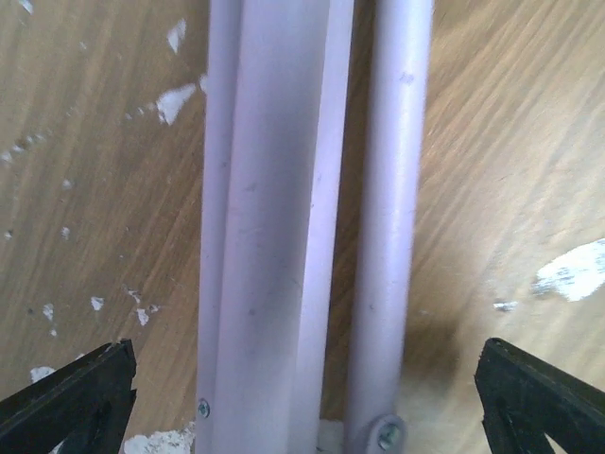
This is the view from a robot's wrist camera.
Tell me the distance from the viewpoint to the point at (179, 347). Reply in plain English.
Along the camera's viewing axis, the point at (179, 347) is 0.12 m out.
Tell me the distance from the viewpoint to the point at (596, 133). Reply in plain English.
Along the camera's viewing axis, the point at (596, 133) is 0.10 m out.
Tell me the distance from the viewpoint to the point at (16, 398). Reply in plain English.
Along the camera's viewing axis, the point at (16, 398) is 0.06 m out.
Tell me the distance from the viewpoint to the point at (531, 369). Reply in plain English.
Along the camera's viewing axis, the point at (531, 369) is 0.07 m out.
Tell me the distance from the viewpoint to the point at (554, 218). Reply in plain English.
Along the camera's viewing axis, the point at (554, 218) is 0.10 m out.
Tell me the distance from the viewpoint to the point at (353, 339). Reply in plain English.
Along the camera's viewing axis, the point at (353, 339) is 0.10 m out.
